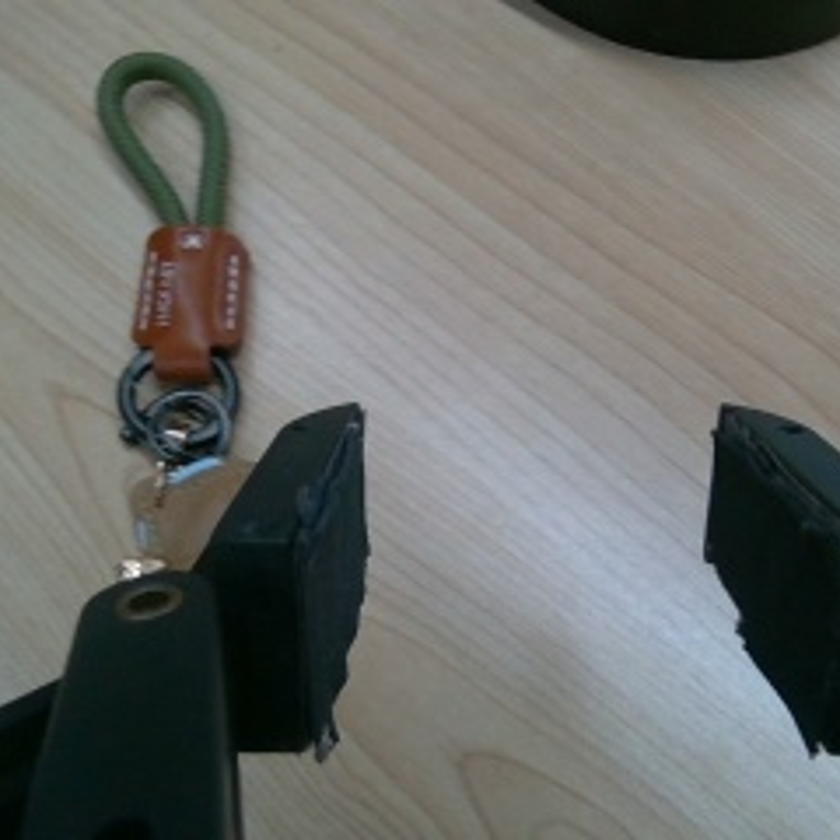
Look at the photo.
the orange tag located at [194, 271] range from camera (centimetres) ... 18.6
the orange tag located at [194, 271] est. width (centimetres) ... 2.5
